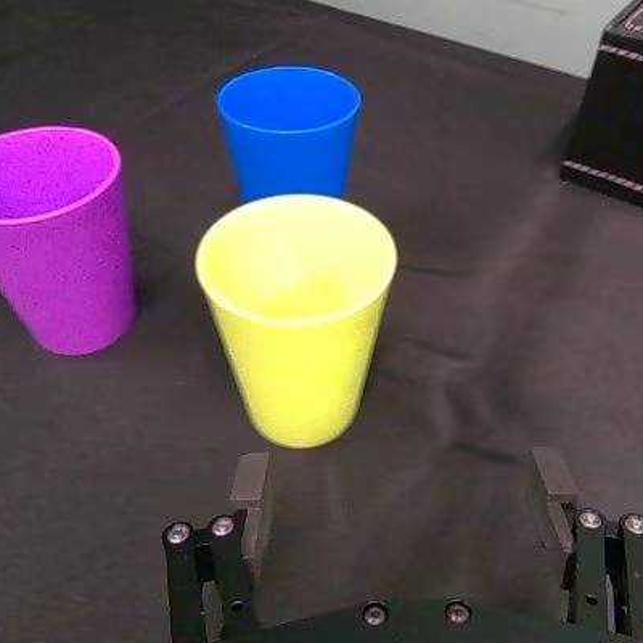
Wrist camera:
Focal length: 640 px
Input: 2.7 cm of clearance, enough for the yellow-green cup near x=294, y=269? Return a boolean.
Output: False
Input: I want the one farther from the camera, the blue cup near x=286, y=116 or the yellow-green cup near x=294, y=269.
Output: The blue cup
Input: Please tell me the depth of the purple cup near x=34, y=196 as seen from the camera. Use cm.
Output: 27.1 cm
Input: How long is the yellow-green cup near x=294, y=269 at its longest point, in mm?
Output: 90 mm
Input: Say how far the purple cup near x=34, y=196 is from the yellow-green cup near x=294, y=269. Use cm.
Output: 12.2 cm
